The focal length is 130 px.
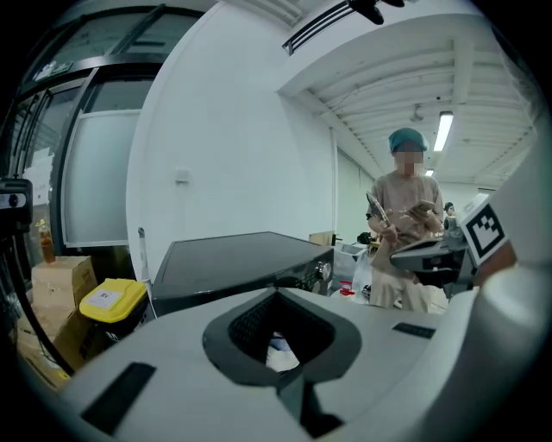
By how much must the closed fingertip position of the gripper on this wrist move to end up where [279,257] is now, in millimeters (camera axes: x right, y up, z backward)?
(7, -59, -300)

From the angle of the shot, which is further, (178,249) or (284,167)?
(284,167)

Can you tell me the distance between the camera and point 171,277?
248mm

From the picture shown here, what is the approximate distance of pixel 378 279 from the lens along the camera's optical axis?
0.599 metres

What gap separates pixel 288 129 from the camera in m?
1.263

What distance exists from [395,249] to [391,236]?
151 mm

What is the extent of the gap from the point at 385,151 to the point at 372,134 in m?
0.983

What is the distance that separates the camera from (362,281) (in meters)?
1.908

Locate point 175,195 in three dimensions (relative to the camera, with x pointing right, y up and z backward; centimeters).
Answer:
(-66.7, 18.2, -74.0)

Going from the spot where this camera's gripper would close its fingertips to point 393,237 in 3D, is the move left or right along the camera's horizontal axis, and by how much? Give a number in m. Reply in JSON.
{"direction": "right", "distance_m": 0.527}

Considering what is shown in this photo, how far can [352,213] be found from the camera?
281.9 centimetres

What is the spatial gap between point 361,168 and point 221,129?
150.17 inches

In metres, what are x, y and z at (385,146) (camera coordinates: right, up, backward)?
(2.625, 1.829, -2.300)

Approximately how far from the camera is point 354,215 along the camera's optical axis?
2.899 metres

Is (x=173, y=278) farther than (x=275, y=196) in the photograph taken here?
No

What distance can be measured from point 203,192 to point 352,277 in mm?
1762

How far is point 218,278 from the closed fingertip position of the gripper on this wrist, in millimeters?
224

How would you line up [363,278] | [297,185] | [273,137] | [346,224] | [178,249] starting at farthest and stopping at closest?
[346,224], [363,278], [297,185], [273,137], [178,249]

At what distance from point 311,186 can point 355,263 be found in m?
1.061

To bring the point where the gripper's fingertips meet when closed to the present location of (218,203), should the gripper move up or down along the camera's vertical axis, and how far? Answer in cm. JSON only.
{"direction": "up", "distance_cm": 19.9}

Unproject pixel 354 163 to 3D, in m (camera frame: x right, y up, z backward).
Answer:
(2.008, 1.493, -2.827)

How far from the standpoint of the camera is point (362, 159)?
2887 mm

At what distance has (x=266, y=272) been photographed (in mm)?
309

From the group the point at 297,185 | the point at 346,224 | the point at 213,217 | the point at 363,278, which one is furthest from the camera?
the point at 346,224

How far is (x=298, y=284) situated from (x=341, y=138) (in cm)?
276.5

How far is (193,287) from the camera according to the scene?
0.731 ft

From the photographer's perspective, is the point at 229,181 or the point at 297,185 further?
the point at 297,185
